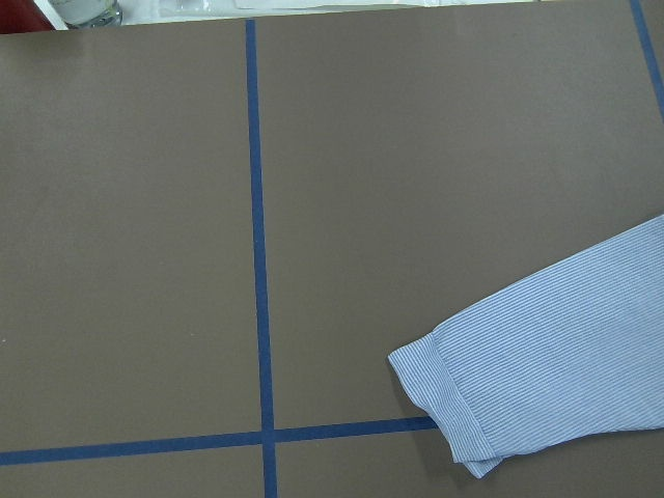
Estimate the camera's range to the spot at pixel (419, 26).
49 cm
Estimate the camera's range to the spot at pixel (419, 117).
47 cm
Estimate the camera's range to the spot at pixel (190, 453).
39 cm
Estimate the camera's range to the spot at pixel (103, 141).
46 cm
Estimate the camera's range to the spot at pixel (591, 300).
42 cm
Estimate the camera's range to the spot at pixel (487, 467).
38 cm
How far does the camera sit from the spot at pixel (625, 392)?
40 cm
